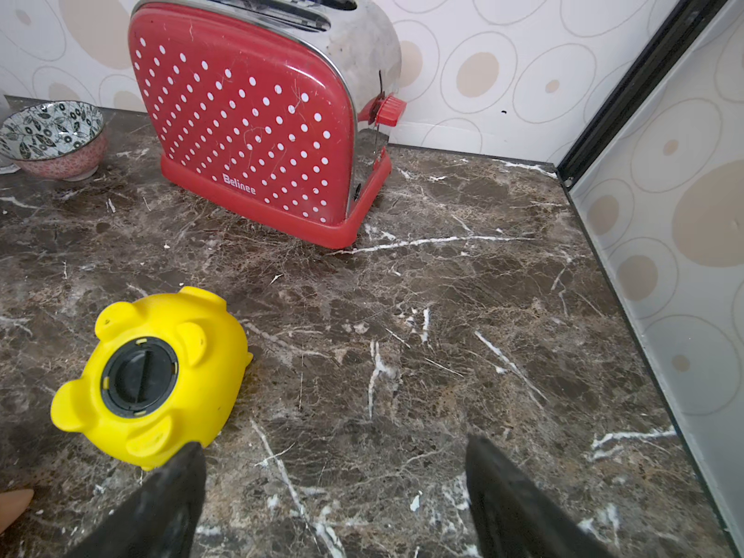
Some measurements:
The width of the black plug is 1.8 in.
